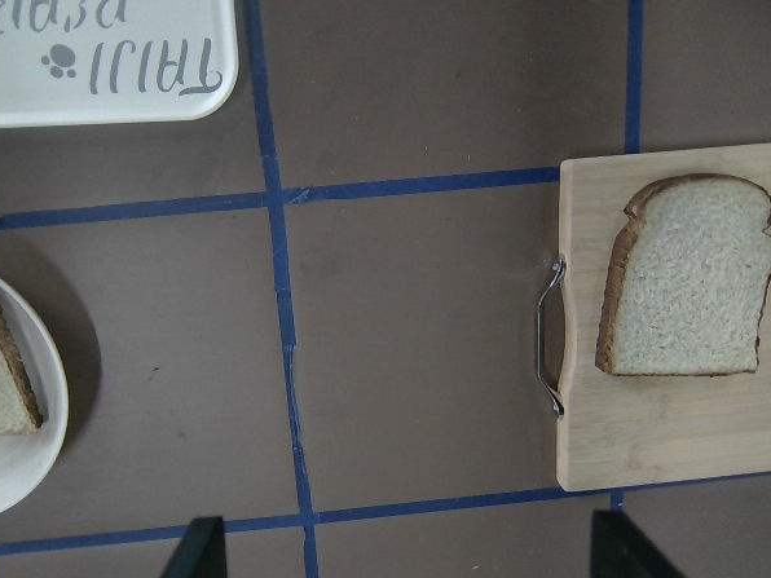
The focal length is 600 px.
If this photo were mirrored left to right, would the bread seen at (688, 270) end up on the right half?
No.
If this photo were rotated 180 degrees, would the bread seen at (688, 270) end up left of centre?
Yes.
